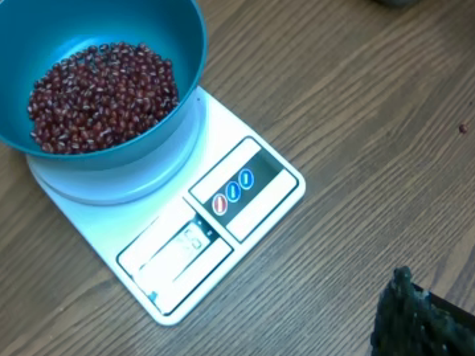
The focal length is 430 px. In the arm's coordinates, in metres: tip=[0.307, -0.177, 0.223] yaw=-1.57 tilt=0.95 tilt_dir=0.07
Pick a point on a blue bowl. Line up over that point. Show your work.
Blue bowl: pixel (102, 0)
Going straight down, the gripper lands at: (208, 350)
Offset right in the image ≈ -0.078 m
Offset up in the image ≈ 0.258 m
Image right, in the arm's axes = (cos(yaw), sin(yaw)) = (cos(-1.57), sin(-1.57)) = (0.001, -1.000)
Image up, in the arm's axes = (-sin(yaw), cos(yaw)) = (1.000, 0.001)
Move = offset right × image right + offset up × image up = -0.078 × (0.001, -1.000) + 0.258 × (1.000, 0.001) = (0.258, 0.078) m
New position = tip + move = (0.307, -0.177) + (0.258, 0.078) = (0.565, -0.099) m
Length of the move = √(0.258² + 0.078²) = 0.270 m
Lined up to begin with (within 0.02 m)? 0.270 ≥ 0.02, so no
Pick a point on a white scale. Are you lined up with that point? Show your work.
White scale: pixel (172, 213)
Going straight down, the gripper lands at: (208, 350)
Offset right in the image ≈ -0.024 m
Offset up in the image ≈ 0.092 m
Image right, in the arm's axes = (cos(yaw), sin(yaw)) = (cos(-1.57), sin(-1.57)) = (0.001, -1.000)
Image up, in the arm's axes = (-sin(yaw), cos(yaw)) = (1.000, 0.001)
Move = offset right × image right + offset up × image up = -0.024 × (0.001, -1.000) + 0.092 × (1.000, 0.001) = (0.092, 0.024) m
New position = tip + move = (0.307, -0.177) + (0.092, 0.024) = (0.399, -0.153) m
Length of the move = √(0.092² + 0.024²) = 0.095 m
Lined up (within 0.02 m)? 0.095 ≥ 0.02, so no
